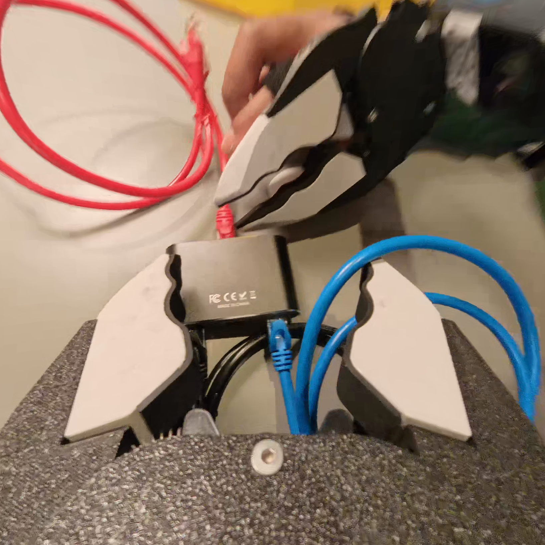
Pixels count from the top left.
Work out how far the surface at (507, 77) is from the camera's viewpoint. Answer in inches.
4.4 inches

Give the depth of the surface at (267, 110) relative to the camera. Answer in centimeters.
14.0 centimeters

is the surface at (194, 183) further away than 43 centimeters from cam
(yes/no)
No

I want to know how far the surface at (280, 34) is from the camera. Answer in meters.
0.156 meters

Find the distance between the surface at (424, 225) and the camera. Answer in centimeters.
24.1 centimeters

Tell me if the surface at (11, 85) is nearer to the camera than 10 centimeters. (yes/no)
No

